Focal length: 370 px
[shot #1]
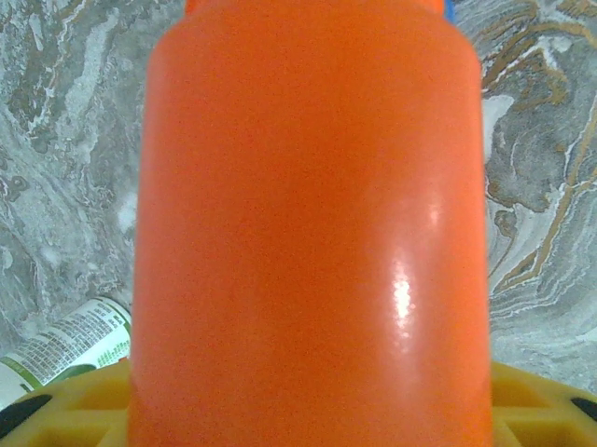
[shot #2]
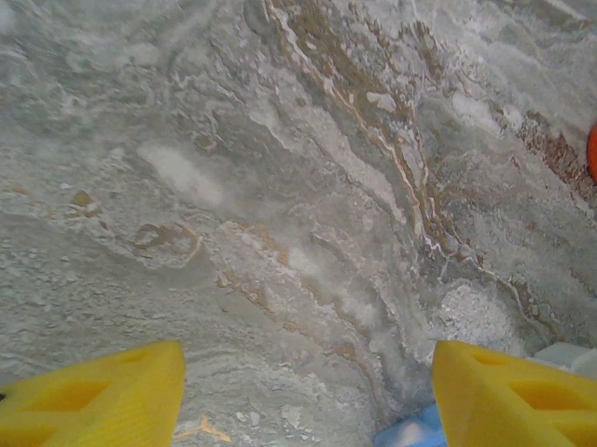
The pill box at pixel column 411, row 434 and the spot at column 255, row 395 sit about 7.6 cm from each other.
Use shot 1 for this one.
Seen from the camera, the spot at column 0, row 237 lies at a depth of 29.0 cm.
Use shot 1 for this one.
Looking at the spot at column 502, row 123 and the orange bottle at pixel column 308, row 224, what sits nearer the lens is the orange bottle at pixel column 308, row 224.
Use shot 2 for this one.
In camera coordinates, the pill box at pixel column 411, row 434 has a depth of 16.2 cm.
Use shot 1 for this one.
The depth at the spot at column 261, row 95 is 4.6 cm.
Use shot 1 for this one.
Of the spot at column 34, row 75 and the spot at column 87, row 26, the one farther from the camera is the spot at column 34, row 75.
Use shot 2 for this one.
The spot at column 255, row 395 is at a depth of 14.1 cm.
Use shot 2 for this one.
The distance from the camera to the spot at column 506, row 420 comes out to 6.0 cm.
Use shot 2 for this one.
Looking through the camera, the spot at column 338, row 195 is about 15.9 cm away.
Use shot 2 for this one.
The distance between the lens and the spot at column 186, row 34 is 13.4 cm.
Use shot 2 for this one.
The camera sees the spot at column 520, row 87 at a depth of 21.4 cm.
